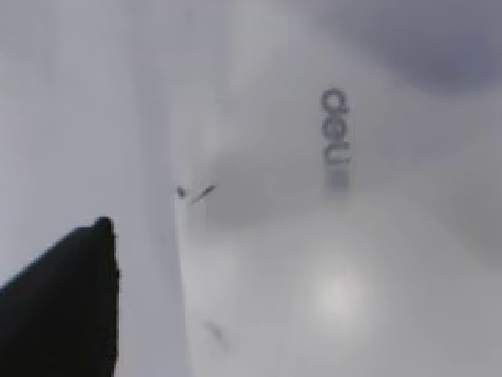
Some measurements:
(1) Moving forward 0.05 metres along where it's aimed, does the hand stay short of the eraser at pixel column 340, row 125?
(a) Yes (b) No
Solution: (b)
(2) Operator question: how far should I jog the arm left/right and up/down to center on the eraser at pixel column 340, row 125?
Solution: Right by 0.003 metres; up by 0.015 metres.
